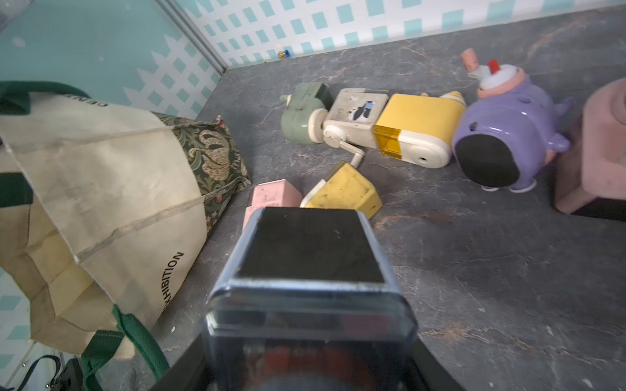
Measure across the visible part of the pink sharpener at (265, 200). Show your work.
Physical size ~ 7.3 cm
Endpoints: (246, 207), (296, 189)
Size in the image = sqrt((296 - 246)**2 + (207 - 189)**2) = 53 px
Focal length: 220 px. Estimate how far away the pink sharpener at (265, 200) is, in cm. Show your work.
Distance = focal length * physical size / size in the image = 220 * 7.3 / 53 = 30.3 cm
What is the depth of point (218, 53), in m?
0.697
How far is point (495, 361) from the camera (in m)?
0.177
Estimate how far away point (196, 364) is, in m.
0.067
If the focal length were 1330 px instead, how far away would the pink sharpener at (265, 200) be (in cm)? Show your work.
Distance = focal length * physical size / size in the image = 1330 * 7.3 / 53 = 183.2 cm
